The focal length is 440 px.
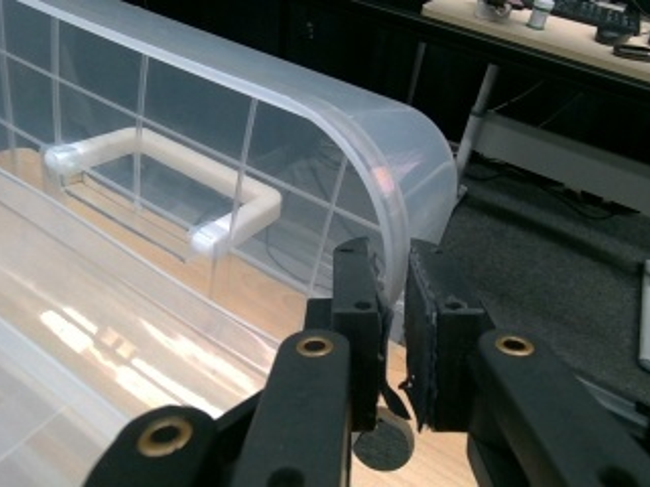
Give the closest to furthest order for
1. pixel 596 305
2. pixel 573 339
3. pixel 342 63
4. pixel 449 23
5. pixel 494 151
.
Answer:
pixel 449 23 < pixel 573 339 < pixel 596 305 < pixel 494 151 < pixel 342 63

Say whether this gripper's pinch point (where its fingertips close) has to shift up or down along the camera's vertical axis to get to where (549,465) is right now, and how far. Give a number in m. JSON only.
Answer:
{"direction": "down", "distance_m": 0.018}

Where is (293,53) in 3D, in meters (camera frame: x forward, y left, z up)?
(1.424, 0.099, 0.610)

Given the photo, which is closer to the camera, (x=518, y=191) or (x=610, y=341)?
(x=610, y=341)

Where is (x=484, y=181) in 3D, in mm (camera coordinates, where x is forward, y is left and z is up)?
(1822, -674, 261)

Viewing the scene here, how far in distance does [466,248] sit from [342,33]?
35.76 inches

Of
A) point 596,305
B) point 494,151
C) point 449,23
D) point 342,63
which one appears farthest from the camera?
point 342,63

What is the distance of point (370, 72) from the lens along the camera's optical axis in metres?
1.964

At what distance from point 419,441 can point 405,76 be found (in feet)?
5.976

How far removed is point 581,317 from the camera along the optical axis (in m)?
1.308

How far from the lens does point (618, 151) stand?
140.3 centimetres

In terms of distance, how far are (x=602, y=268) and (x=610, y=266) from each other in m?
0.037

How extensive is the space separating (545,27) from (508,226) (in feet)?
2.686

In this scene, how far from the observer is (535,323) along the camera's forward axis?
1279mm

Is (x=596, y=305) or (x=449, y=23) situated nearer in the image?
(x=449, y=23)

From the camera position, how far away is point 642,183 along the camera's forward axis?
1.277m

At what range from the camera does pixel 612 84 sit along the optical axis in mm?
754

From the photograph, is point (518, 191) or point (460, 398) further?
point (518, 191)

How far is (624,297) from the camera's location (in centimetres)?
138.2

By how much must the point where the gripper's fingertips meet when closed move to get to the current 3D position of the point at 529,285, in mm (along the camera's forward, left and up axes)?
(1282, -648, -129)

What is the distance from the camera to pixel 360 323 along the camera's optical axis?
7.9 centimetres

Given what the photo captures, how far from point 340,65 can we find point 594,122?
959mm

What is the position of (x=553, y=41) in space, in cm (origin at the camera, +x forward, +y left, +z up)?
(86.7, -46.6, 41.3)

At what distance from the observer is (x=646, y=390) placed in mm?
1134

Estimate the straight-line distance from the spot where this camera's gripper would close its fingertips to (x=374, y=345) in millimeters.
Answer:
35

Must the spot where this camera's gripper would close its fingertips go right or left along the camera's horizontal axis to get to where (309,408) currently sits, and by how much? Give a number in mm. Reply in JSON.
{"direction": "left", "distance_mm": 18}

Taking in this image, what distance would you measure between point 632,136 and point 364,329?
1.749 meters
